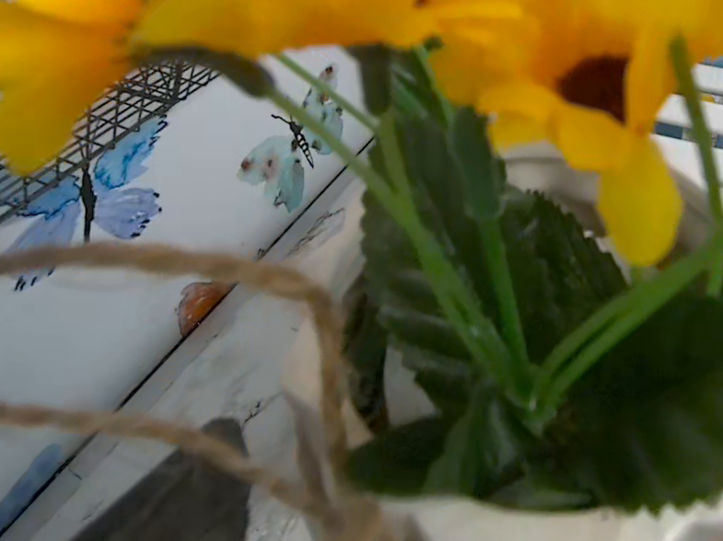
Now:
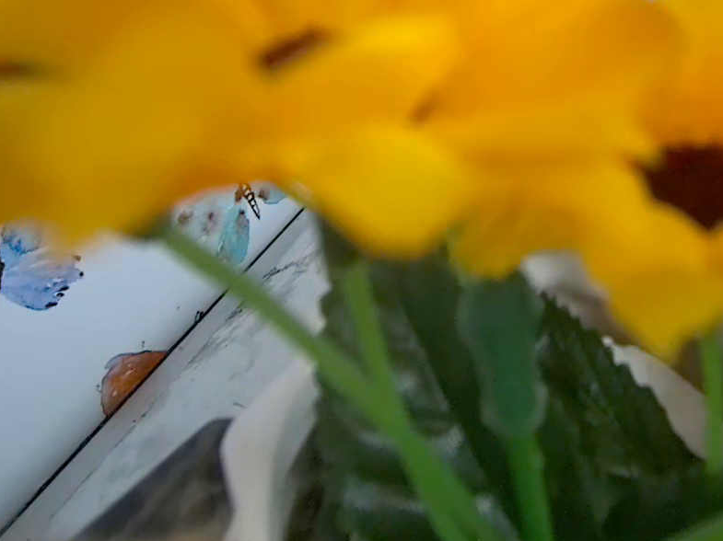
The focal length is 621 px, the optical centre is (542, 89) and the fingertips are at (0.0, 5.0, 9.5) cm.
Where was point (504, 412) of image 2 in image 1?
[476, 204]
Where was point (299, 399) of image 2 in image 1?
[351, 245]
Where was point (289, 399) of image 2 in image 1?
[343, 246]
